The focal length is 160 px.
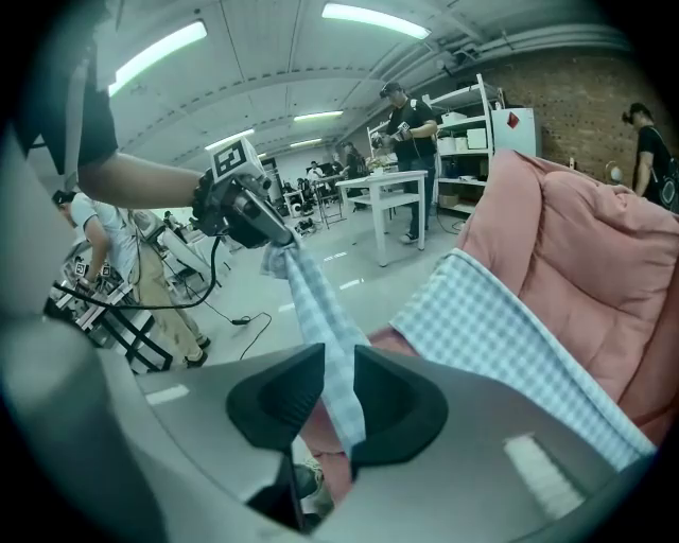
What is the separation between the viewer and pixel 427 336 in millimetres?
212

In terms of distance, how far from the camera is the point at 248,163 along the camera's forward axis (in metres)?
0.184

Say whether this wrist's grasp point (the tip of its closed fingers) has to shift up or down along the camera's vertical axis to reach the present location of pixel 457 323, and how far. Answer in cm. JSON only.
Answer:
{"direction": "down", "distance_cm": 3.3}

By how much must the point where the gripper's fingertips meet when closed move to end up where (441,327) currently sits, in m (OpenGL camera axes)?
(0.155, -0.037, -0.105)

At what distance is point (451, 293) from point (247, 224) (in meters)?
0.343

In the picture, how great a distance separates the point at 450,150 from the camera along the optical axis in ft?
6.126

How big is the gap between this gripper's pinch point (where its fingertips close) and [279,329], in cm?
119.0

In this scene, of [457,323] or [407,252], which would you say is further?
[407,252]

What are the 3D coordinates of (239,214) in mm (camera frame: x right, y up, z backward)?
(-159, 80, -213)

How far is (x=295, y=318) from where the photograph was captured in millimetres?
1182

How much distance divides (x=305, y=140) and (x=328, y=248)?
5168 mm

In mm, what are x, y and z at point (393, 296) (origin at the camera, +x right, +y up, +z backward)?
(375, -222, -1180)

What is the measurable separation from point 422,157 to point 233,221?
71.84 inches

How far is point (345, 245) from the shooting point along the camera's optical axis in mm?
2137

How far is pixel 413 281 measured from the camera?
1.269m

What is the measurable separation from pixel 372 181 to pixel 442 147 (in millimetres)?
2005

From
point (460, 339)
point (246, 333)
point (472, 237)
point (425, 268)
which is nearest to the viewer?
point (460, 339)

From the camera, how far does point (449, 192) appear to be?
8.248ft

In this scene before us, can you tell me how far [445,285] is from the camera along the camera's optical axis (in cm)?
23.5

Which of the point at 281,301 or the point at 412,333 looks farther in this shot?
the point at 281,301

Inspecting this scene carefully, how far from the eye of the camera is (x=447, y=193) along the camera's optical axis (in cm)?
254.7

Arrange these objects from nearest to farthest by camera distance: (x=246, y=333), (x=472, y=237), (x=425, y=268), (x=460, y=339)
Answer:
(x=460, y=339) < (x=472, y=237) < (x=246, y=333) < (x=425, y=268)

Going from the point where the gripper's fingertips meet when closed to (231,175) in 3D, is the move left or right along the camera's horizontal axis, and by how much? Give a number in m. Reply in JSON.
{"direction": "left", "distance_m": 0.151}

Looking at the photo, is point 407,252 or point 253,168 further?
point 407,252

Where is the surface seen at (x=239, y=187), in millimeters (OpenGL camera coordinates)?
(-153, 117, -196)

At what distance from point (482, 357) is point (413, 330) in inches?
4.44

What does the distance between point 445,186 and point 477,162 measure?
79.6 centimetres
